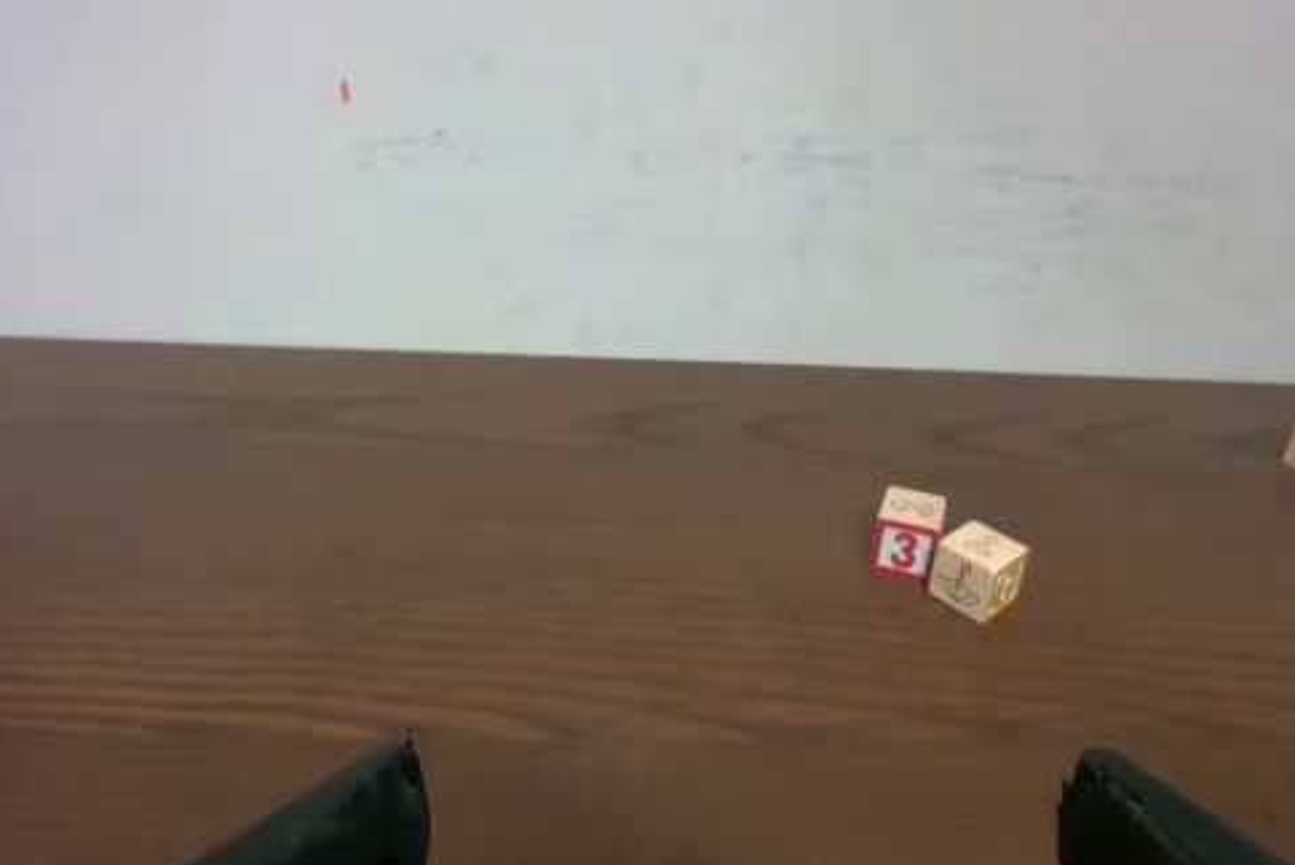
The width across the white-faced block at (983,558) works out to 4.1 centimetres.
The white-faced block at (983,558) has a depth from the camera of 38.0 centimetres.
